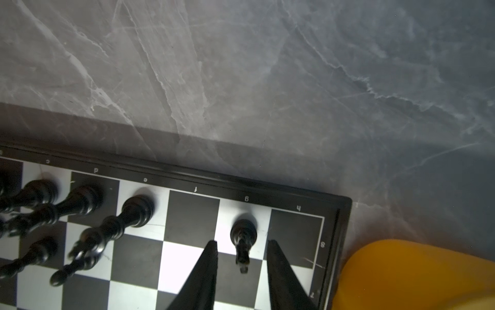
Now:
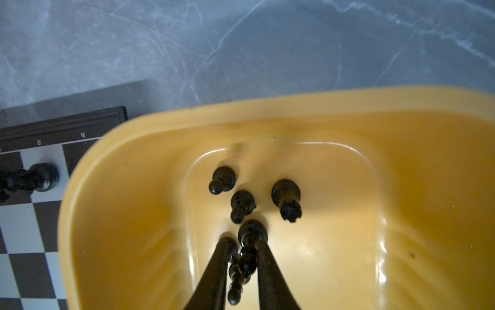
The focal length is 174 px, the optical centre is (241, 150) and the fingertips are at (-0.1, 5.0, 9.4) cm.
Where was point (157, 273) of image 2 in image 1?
out of view
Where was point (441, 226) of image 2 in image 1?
out of view
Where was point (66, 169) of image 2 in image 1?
[266, 232]
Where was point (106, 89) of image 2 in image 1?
[302, 158]
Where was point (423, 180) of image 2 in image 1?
out of view
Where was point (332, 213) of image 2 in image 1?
out of view
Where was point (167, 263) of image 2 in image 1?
out of view
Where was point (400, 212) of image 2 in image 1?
out of view
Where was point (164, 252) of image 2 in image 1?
out of view
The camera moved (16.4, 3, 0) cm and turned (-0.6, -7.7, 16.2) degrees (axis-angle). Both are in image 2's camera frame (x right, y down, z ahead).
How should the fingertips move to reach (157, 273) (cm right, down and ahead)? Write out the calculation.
Same point in image 1: out of view, so can't triangulate
Estimated depth ≈ 10.5 cm
Right of the camera ≈ -5.1 cm
Down from the camera ≈ 7.0 cm
Offset = (right, down, depth) - fingertips = (-5.1, 7.0, 10.5) - (-0.1, 5.0, 9.4) = (-5.0, 2.0, 1.1) cm
Between the fingers? no
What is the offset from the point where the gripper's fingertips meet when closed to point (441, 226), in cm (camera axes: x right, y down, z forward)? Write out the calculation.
Same point in image 1: out of view, so can't triangulate
Estimated depth ≈ 7.7 cm
Right of the camera ≈ 8.9 cm
Down from the camera ≈ 3.2 cm
Offset = (right, down, depth) - fingertips = (8.9, 3.2, 7.7) - (-0.1, 5.0, 9.4) = (9.0, -1.8, -1.7) cm
Between the fingers? no
